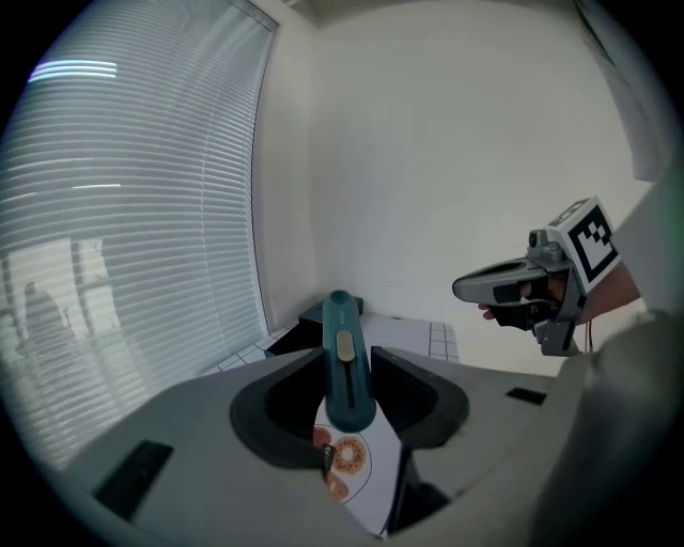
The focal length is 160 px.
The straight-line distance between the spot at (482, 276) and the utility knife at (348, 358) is 0.179 metres.
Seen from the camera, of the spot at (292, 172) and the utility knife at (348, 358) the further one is the spot at (292, 172).
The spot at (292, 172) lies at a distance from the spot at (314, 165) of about 0.131 metres.
